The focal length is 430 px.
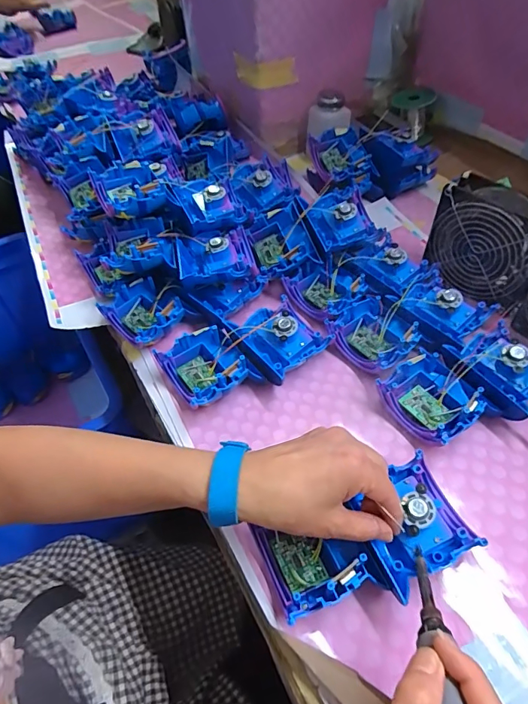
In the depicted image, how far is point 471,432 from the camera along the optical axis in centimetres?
41.1

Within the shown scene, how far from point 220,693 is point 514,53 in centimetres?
90.6

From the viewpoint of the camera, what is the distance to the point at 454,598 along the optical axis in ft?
1.07

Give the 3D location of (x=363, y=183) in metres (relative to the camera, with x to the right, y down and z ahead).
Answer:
(0.144, -0.242, 0.625)

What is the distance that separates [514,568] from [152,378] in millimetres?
368

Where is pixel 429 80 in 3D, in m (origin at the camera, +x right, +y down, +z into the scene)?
(0.283, -0.465, 0.741)

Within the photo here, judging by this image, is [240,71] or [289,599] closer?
[289,599]

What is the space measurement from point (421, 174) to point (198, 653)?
0.71 metres

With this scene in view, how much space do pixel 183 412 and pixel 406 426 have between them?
217mm

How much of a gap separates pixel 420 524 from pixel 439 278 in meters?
0.29

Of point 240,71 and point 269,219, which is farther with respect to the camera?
point 240,71

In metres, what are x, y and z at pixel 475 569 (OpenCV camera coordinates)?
(0.165, 0.170, 0.338)

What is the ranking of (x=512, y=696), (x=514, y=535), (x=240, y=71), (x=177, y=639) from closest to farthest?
(x=512, y=696)
(x=514, y=535)
(x=177, y=639)
(x=240, y=71)

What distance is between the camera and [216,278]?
48.1cm

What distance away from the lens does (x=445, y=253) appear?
1.668 feet

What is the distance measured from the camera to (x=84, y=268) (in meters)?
0.56

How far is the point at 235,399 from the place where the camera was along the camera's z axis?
44.0 centimetres

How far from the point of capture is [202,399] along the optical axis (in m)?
0.41

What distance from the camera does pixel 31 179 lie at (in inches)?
28.05

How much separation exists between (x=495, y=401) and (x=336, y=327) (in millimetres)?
167

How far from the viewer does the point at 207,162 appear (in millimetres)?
644

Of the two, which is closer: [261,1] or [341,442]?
[341,442]

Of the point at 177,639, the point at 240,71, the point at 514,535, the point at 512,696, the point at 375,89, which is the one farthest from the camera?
the point at 375,89
